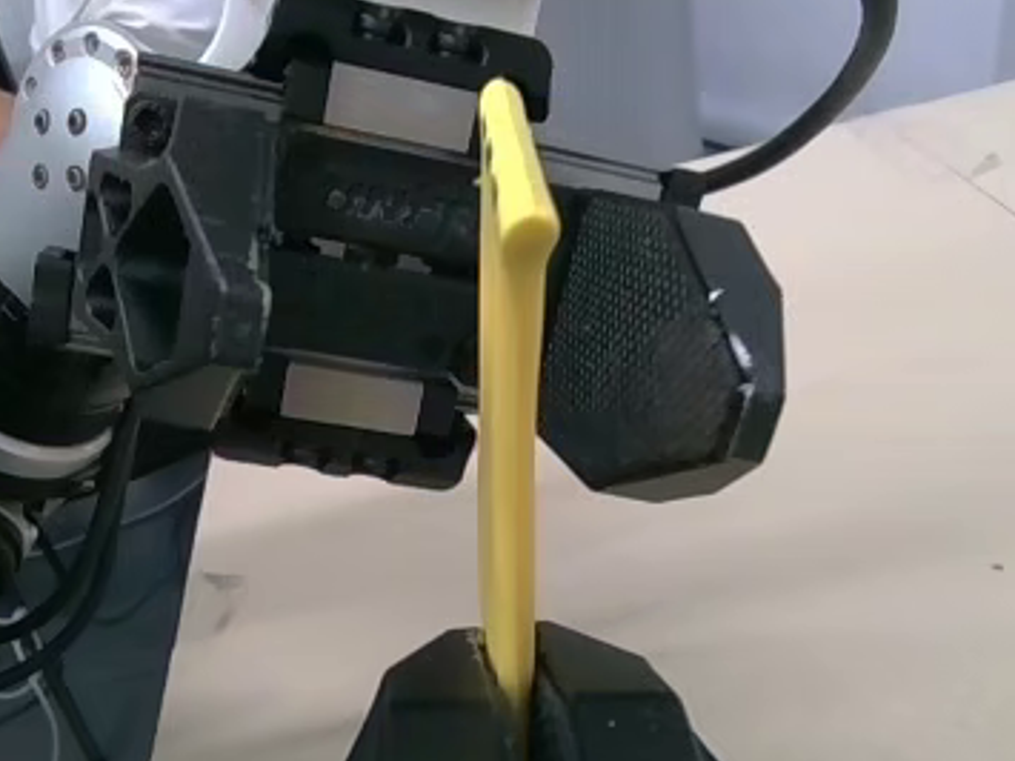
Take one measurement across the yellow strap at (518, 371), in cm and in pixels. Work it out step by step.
Physical span ≈ 4.9 cm
Edge pixels: (516, 716), (520, 101)
Apparent span = √((520 - 516)² + (716 - 101)²) = 615 px
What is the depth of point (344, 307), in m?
0.17
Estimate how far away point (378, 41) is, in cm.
15.7
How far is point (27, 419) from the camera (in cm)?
30.9
